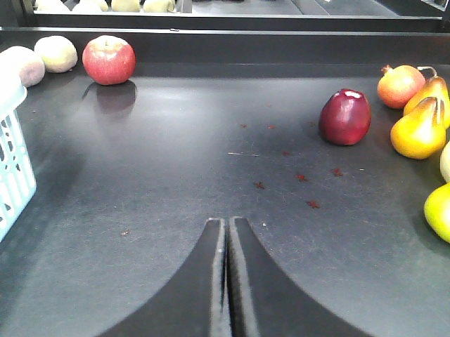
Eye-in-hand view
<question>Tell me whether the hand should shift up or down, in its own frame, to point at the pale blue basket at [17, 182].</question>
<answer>down</answer>
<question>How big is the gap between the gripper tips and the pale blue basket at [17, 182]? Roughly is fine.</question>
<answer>0.37 m</answer>
